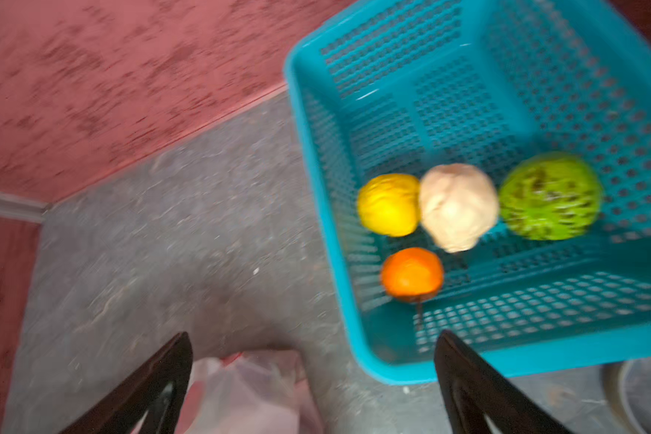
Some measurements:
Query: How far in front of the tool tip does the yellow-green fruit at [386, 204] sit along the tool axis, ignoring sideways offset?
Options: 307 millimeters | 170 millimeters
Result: 170 millimeters
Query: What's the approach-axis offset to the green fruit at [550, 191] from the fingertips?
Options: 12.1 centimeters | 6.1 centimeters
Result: 12.1 centimeters
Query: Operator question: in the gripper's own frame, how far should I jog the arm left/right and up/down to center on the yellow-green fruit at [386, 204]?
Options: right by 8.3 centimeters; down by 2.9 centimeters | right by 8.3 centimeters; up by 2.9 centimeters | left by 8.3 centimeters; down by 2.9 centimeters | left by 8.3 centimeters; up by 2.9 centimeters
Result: right by 8.3 centimeters; down by 2.9 centimeters
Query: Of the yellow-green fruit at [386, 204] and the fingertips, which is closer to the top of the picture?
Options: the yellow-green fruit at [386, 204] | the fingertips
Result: the yellow-green fruit at [386, 204]
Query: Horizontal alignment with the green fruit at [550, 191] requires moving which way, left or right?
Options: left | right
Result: right
